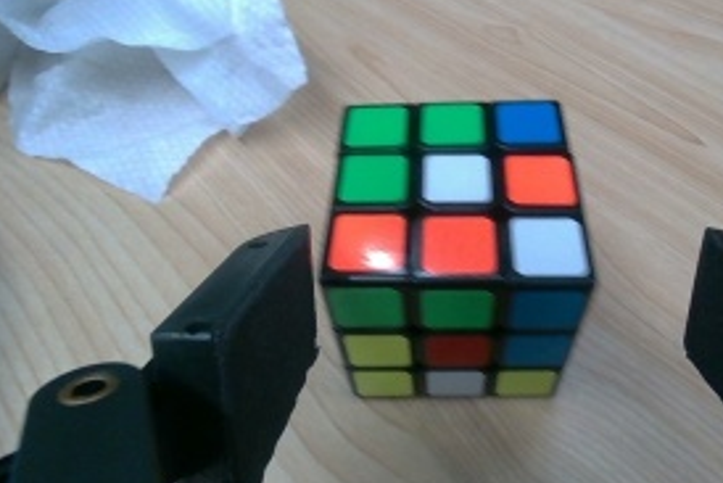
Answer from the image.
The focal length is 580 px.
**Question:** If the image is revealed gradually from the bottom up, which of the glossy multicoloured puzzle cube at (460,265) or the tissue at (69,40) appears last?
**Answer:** The tissue

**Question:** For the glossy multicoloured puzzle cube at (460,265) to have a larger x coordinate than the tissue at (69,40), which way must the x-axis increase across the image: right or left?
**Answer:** Right

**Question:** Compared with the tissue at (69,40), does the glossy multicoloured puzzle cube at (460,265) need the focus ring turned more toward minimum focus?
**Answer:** Yes

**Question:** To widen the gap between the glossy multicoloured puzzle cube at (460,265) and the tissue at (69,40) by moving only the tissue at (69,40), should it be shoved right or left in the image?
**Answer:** Left

